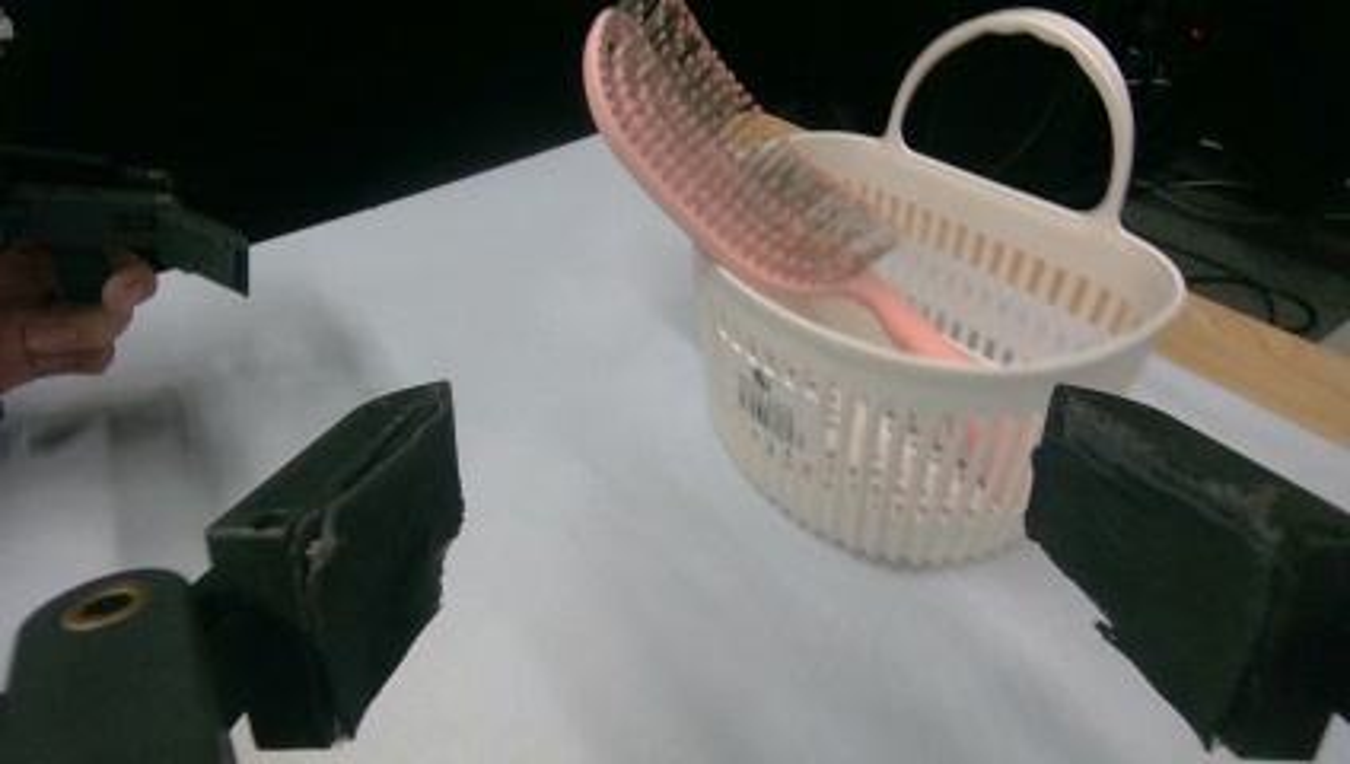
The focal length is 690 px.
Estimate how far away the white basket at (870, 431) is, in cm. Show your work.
Actual span ≈ 17.4 cm
Opposite edges: (772, 497), (1120, 79)
Apparent span = √((1120 − 772)² + (497 − 79)²) = 544 px
Distance from the camera = focal length × actual span ÷ apparent span = 690 × 17.4 ÷ 544 = 22.1 cm
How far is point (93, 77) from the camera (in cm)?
76.9
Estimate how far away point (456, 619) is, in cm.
24.5
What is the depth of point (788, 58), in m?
1.384
